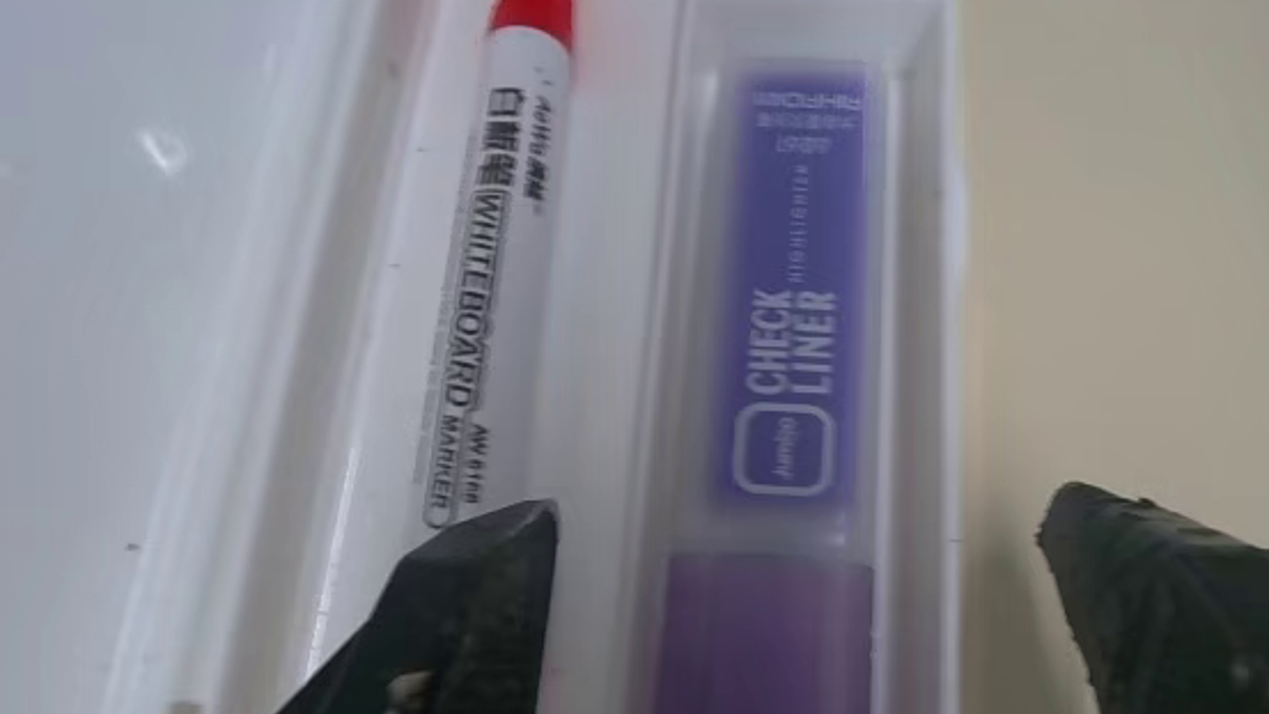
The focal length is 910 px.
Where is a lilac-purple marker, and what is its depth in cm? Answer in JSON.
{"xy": [763, 712], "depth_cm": 10.5}
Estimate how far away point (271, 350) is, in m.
0.125
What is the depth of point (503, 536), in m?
0.101
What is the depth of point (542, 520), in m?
0.112
